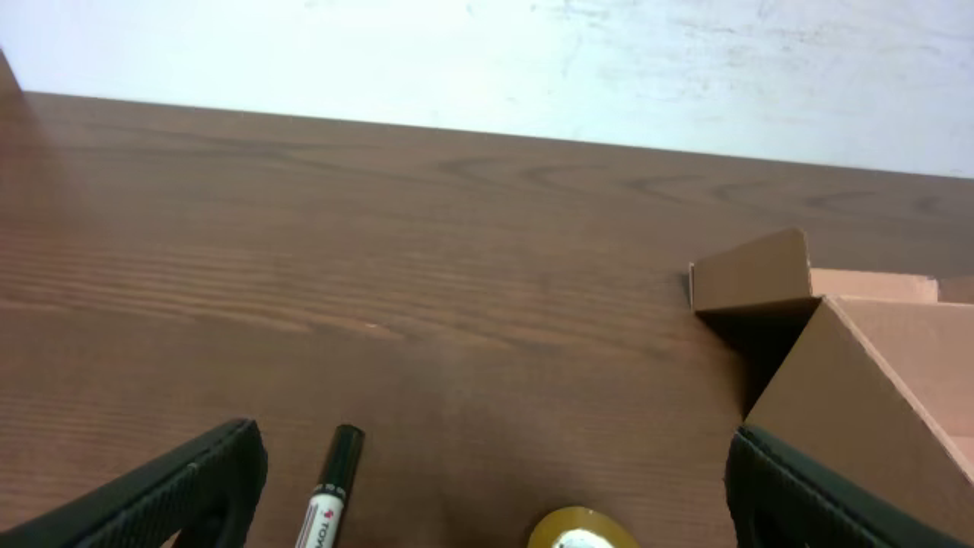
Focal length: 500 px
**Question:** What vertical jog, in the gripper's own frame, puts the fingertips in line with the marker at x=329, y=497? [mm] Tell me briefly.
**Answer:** The gripper should go 120 mm down.

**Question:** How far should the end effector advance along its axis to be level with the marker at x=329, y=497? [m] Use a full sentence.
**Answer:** In the gripper's forward direction, the gap from the tips to the marker at x=329, y=497 measures 0.088 m.

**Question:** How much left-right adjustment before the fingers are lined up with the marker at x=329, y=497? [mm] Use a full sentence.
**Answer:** The horizontal offset in the image from the tool tip to the marker at x=329, y=497 is 74 mm to the left.

